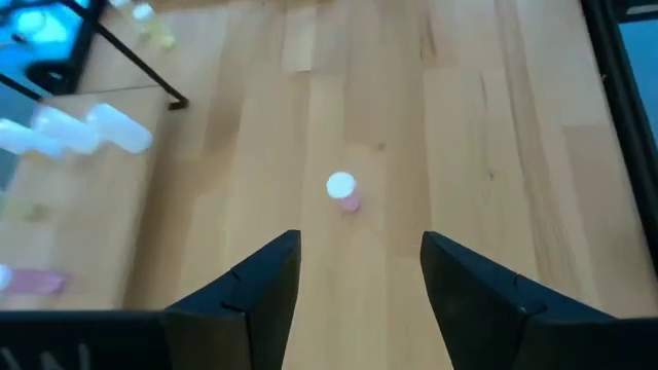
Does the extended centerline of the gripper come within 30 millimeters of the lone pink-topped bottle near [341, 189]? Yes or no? No.
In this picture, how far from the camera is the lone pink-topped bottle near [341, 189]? Close to 314 millimeters.
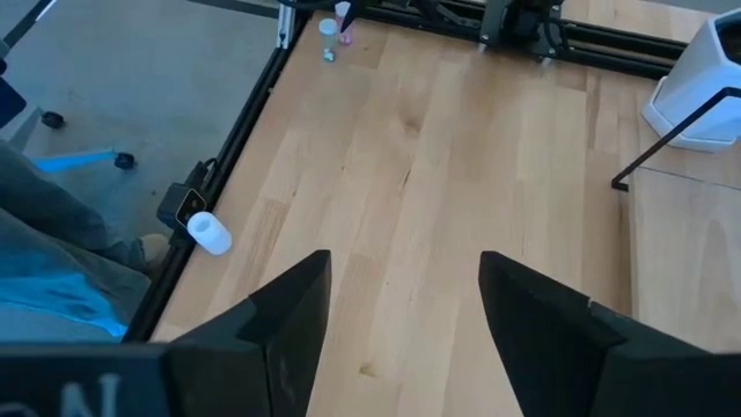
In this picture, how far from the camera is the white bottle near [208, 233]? Close to 419 millimeters.
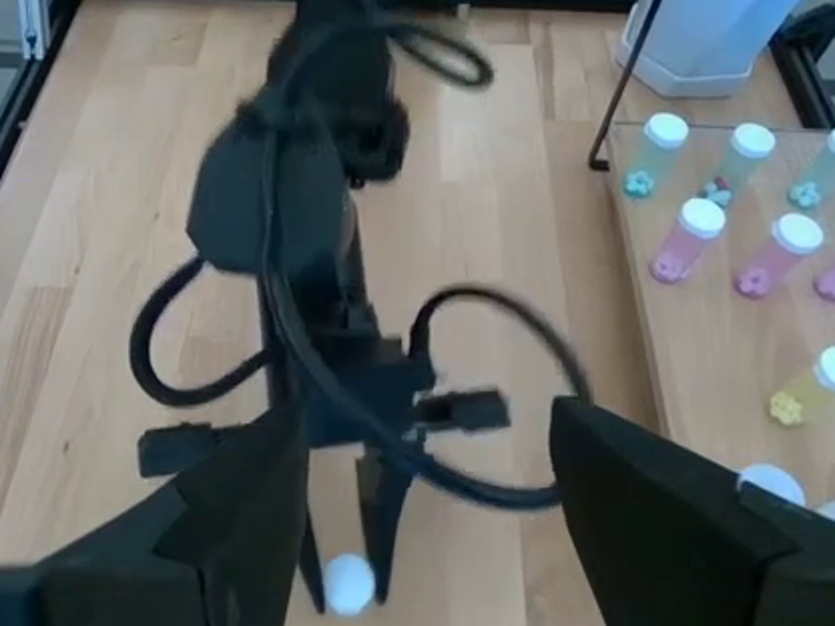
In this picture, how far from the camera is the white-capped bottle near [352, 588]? Close to 326 millimeters.
